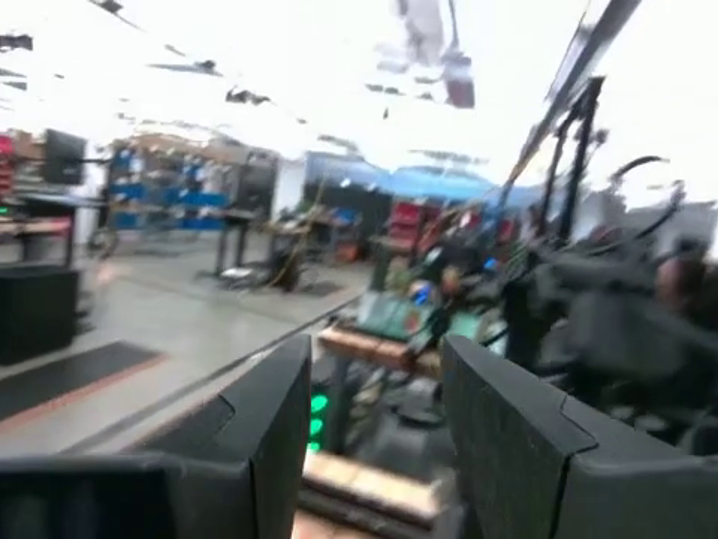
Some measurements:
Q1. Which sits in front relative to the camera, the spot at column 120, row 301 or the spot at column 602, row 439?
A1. the spot at column 602, row 439

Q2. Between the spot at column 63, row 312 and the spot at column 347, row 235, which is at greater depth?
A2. the spot at column 347, row 235

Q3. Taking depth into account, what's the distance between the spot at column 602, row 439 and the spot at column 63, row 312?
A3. 3.9 metres

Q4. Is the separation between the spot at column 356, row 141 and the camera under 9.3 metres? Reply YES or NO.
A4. YES

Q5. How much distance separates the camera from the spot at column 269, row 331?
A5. 4.6 metres

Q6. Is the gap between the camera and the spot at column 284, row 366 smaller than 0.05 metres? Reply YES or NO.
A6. NO

